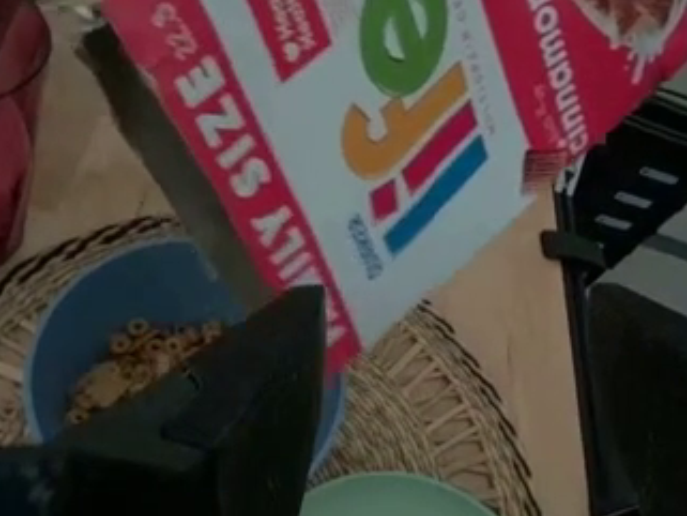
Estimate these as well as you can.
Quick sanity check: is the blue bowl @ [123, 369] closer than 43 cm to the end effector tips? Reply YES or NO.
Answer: YES
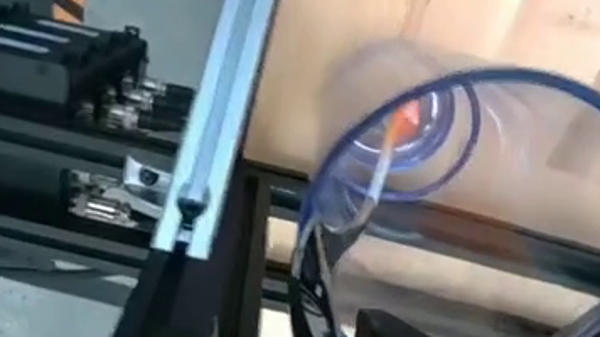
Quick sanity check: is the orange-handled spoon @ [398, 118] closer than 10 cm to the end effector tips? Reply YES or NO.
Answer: NO
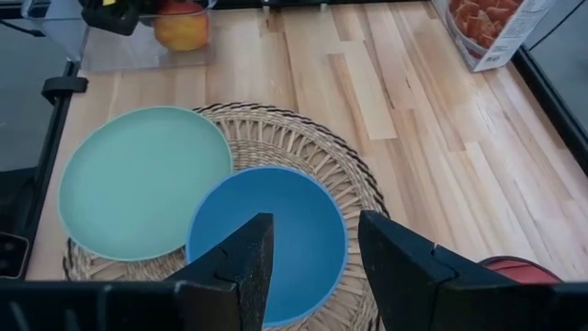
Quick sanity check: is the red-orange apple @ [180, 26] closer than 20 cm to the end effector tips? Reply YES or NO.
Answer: NO
